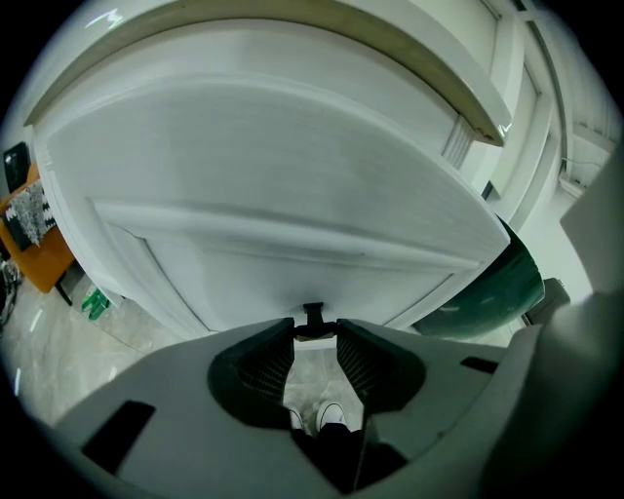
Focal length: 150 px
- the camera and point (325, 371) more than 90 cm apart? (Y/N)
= N.
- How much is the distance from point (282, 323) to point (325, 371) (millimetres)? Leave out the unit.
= 457
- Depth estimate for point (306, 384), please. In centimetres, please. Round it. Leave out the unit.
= 36
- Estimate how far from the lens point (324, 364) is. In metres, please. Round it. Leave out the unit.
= 0.39
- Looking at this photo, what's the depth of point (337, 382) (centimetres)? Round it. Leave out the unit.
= 37
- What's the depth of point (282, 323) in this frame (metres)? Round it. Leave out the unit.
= 0.09
